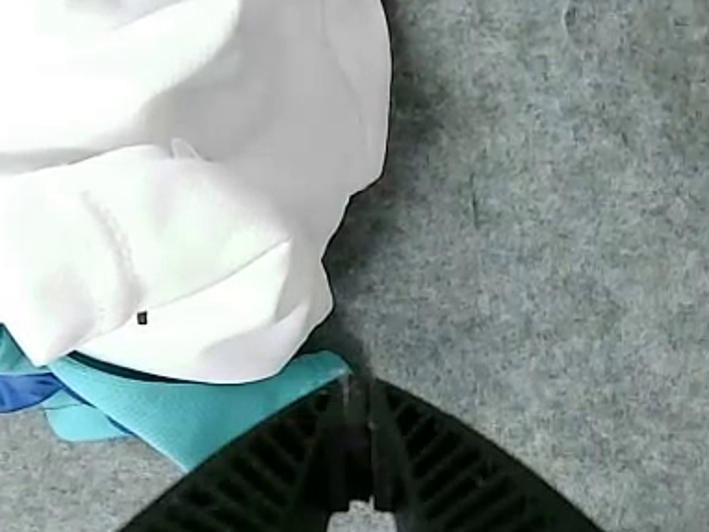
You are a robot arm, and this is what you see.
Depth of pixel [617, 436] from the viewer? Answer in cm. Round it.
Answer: Roughly 27cm from the viewpoint.
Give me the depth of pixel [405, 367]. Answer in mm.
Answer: Maybe 287mm.
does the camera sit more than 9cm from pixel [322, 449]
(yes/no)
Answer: Yes.
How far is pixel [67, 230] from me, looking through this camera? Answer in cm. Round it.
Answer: It's about 18cm away.
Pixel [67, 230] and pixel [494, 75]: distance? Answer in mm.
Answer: The distance is about 154mm.
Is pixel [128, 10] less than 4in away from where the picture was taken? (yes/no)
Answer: No.
